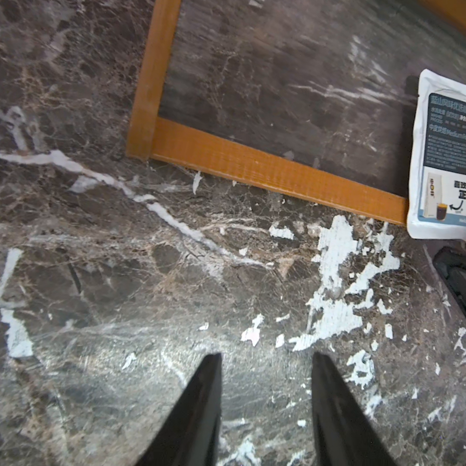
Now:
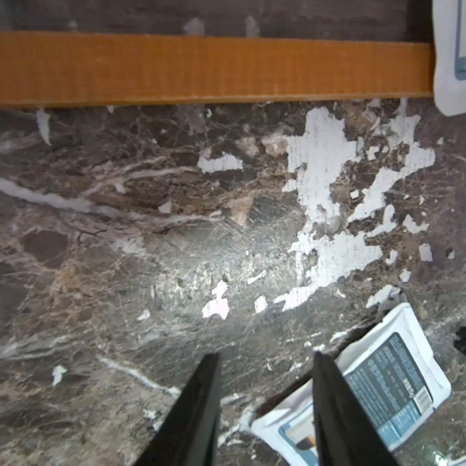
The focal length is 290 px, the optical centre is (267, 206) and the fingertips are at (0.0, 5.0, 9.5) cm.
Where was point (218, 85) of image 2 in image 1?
[306, 189]
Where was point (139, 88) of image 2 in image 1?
[270, 181]
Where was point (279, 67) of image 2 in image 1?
[335, 189]
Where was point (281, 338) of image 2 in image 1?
[287, 374]
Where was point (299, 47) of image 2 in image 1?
[345, 182]
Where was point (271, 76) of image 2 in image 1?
[331, 192]
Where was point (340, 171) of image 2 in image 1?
[345, 257]
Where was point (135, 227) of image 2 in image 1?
[222, 259]
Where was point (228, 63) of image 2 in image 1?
[313, 180]
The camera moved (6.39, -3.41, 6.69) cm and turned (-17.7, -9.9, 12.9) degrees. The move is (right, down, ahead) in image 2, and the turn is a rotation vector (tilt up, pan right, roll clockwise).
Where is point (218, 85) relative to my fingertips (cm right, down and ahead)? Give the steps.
Match in image 1: (306, 189)
Lens distortion: small
Without the rotation = (306, 189) rotated by (17.7, 9.9, -12.9) degrees = (347, 77)
Disparity in x = 347 − 218 = 129 px
Pixels from centre = 347 − 267 = 80 px
Depth = (focal length × move right − pixels from centre × move ahead) / disparity = (290 × 6.39 − 80 × 6.69) / 129 = (1853.1 − 535.2) / 129 = 1317.9 / 129 = 10.2 cm
Right of the camera ≈ -1.7 cm
Down from the camera ≈ -4.0 cm
From the fingertips = (right, down, depth) − fingertips = (-1.7, -4.0, 10.2) − (0.0, 5.0, 9.5) = (-1.7, -9.0, 0.7) cm
If I closed now, would that point be between the fingertips? no
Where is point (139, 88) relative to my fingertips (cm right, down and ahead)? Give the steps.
Match in image 1: (270, 181)
Lens distortion: small
Without the rotation = (270, 181) rotated by (17.7, 9.9, -12.9) degrees = (306, 78)
Disparity in x = 306 − 139 = 167 px
Pixels from centre = 306 − 267 = 39 px
Depth = (focal length × move right − pixels from centre × move ahead) / disparity = (290 × 6.39 − 39 × 6.69) / 167 = (1853.1 − 260.91) / 167 = 1592.19 / 167 = 9.5 cm
Right of the camera ≈ -4.2 cm
Down from the camera ≈ -3.6 cm
From the fingertips = (right, down, depth) − fingertips = (-4.2, -3.6, 9.5) − (0.0, 5.0, 9.5) = (-4.2, -8.6, 0.0) cm
If I closed now, would that point be between the fingertips? no
